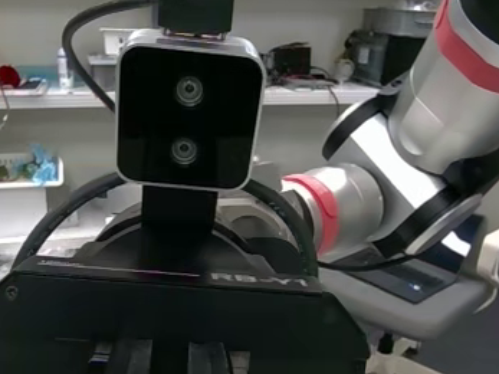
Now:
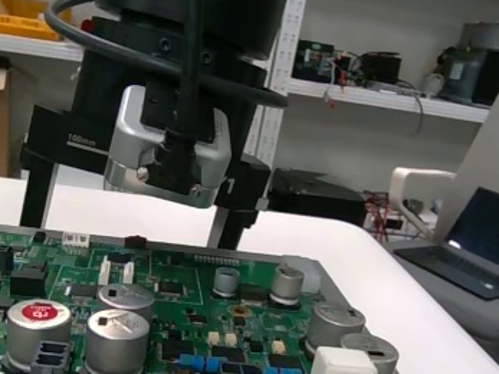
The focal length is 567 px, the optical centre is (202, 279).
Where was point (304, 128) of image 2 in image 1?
hidden
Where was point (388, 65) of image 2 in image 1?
[300, 56]
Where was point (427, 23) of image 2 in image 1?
[331, 11]
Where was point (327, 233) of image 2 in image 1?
hidden
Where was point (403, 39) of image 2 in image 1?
[309, 26]
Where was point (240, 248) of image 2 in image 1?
hidden
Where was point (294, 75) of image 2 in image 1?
hidden
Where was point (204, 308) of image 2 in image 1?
out of view
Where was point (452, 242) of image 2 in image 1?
hidden
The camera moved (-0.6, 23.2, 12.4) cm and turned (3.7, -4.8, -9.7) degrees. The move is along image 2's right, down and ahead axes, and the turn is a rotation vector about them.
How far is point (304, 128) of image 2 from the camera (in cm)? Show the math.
Match in image 1: hidden, so can't triangulate
Depth: about 300.3 cm
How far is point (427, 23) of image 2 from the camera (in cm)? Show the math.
Match in image 1: (331, 11)
Lens distortion: small
Without the rotation = (331, 11) rotated by (-3.7, 4.8, 9.7) degrees = (418, 77)
Disparity in y = 77 - 23 = 54 px
Pixels from centre = 77 - 279 = -202 px
Depth = (focal length * move down - pixels from centre * move ahead) / disparity = (567 * 23.2 - (-202) * 12.4) / 54 = (13154.4 - (-2504.8)) / 54 = 15659.2 / 54 = 290.0 cm
